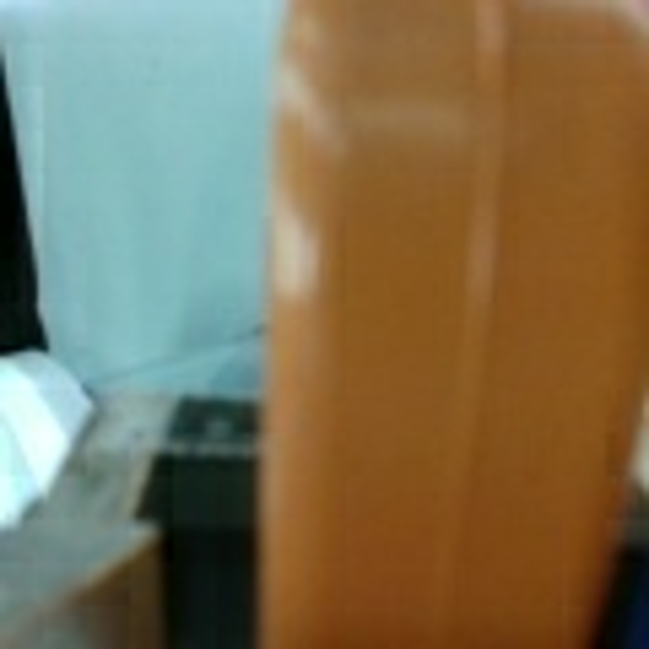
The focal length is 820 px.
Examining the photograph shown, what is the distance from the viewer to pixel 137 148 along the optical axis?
35.1 centimetres

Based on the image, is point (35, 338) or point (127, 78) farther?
point (35, 338)

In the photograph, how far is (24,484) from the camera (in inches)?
7.42

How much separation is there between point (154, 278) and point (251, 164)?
100 mm

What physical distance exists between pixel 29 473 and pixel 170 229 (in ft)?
0.548

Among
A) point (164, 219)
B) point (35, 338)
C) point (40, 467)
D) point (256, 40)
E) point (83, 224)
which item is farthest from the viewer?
point (35, 338)

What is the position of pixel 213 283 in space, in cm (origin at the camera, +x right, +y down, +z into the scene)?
(-5.2, -2.5, 31.2)

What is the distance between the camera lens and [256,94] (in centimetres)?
26.8

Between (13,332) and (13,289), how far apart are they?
0.034m

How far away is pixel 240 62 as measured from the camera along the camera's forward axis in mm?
274

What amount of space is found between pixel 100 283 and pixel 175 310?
91 mm

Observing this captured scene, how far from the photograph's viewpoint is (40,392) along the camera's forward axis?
20.1 centimetres

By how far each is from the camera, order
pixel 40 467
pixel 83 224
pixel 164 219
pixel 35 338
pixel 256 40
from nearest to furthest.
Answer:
pixel 40 467 < pixel 256 40 < pixel 164 219 < pixel 83 224 < pixel 35 338

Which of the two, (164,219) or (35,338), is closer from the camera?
(164,219)

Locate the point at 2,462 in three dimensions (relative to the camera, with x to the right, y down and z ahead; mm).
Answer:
(-81, 26, 193)

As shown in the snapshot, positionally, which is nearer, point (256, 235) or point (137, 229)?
point (256, 235)

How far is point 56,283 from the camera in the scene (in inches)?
18.84

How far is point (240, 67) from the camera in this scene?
27.4 centimetres

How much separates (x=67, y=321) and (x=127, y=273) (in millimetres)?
108

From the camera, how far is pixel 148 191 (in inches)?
13.69

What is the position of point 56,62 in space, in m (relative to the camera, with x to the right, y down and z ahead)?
(-0.150, -0.147, 0.424)

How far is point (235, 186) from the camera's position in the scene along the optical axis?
0.288m

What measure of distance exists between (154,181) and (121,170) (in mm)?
36
